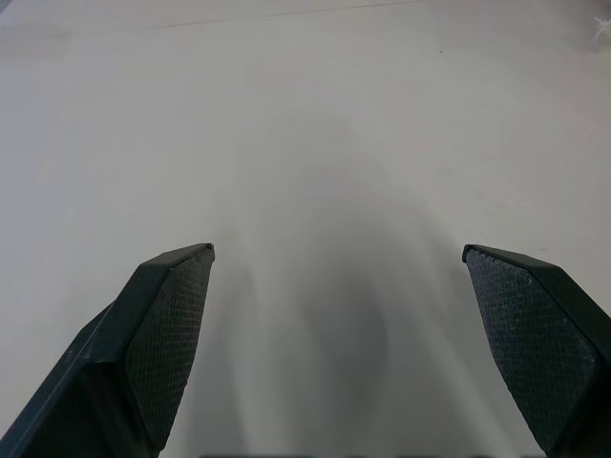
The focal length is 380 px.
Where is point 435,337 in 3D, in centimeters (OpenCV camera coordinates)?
(4.0, 3.3, 11.6)

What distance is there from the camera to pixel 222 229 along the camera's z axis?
0.146m

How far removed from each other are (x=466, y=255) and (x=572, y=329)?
40 millimetres

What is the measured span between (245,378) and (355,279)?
0.048 metres

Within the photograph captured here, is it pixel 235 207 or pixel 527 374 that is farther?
pixel 235 207

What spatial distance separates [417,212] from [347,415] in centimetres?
7.9

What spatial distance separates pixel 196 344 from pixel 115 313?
25 millimetres

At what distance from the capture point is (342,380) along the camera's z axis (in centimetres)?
10.9

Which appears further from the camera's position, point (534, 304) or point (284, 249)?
point (284, 249)

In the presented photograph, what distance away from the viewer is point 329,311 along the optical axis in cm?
12.4

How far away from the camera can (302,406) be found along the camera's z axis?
0.105m

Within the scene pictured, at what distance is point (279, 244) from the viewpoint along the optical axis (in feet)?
0.461

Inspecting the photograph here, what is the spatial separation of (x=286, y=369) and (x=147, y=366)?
0.056 meters

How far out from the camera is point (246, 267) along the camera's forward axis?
13.5cm

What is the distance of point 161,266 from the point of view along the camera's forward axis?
74 mm

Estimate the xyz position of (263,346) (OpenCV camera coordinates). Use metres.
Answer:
(-0.013, 0.036, 0.117)

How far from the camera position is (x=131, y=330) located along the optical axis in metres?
0.061

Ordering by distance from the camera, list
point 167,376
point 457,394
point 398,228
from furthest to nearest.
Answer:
point 398,228
point 457,394
point 167,376

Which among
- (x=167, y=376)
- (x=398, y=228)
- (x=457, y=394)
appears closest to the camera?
(x=167, y=376)

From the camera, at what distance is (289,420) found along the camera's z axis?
10.2 cm

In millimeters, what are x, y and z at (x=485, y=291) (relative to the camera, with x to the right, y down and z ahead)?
(44, 15, 91)

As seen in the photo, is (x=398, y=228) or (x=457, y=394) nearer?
(x=457, y=394)

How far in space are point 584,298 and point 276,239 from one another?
9.7cm
